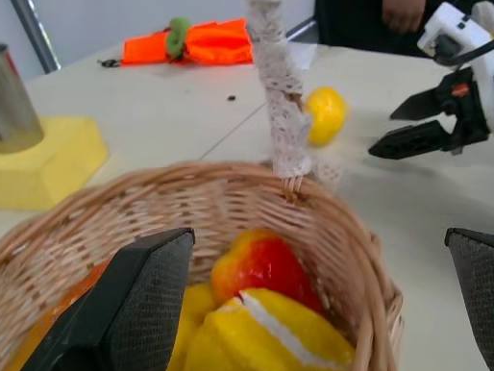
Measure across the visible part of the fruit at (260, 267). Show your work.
Physical span: about 5.2 cm
Edge pixels: (215, 263), (305, 272)
Apparent span = sqrt((305 - 215)^2 + (272 - 263)^2) = 90 px
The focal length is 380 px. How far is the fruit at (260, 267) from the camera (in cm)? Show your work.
Depth = focal length * physical span / apparent span = 380 * 5.2 / 90 = 22.0 cm
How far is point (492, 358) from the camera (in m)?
0.082
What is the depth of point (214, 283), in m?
0.214
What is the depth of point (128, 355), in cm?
6.5
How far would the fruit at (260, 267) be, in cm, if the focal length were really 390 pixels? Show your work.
Depth = focal length * physical span / apparent span = 390 * 5.2 / 90 = 22.5 cm
